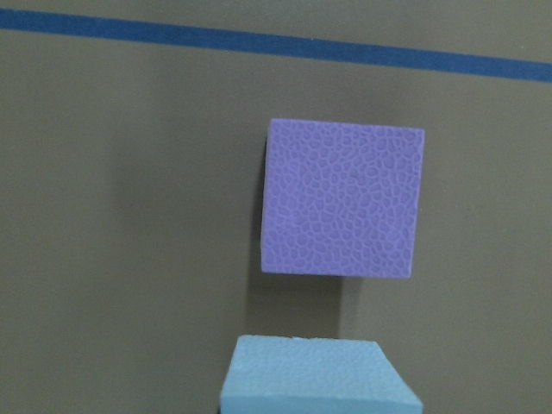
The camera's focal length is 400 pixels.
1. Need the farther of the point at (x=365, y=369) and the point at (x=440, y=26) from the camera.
the point at (x=440, y=26)
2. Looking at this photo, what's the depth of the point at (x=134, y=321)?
approximately 21.9 cm
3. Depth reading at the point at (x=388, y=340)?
approximately 23.0 cm
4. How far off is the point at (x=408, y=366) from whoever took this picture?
approximately 23.2 cm
